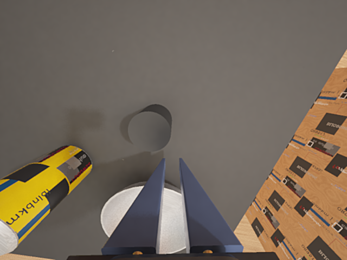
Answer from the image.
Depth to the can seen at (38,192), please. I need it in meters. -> 0.14 m
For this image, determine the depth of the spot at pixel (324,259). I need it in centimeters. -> 33 cm
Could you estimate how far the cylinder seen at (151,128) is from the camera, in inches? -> 6 in
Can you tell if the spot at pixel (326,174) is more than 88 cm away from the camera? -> no
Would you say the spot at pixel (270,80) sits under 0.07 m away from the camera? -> no
